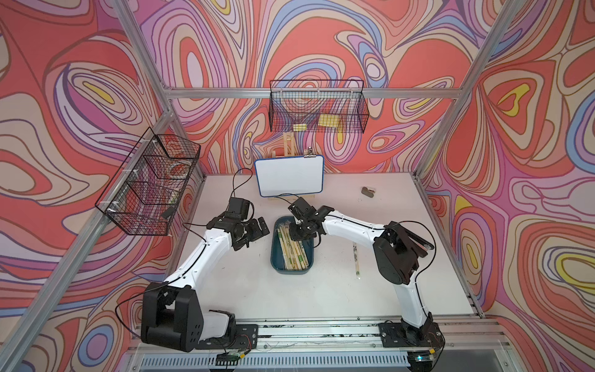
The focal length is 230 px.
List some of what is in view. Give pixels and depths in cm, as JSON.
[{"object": "yellow sticky note", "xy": [327, 120], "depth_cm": 91.2}, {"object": "olive and white stapler", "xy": [365, 191], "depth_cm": 112.8}, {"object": "aluminium frame post", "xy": [441, 133], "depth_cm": 104.9}]
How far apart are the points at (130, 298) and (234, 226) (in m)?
0.257
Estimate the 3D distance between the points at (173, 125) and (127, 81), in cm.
26.7
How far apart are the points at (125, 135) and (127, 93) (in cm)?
14.0
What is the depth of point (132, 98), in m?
0.763
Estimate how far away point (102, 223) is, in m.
0.615
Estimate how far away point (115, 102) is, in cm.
69.1
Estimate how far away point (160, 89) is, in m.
0.878
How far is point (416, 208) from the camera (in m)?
1.109
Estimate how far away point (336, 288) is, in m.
0.854
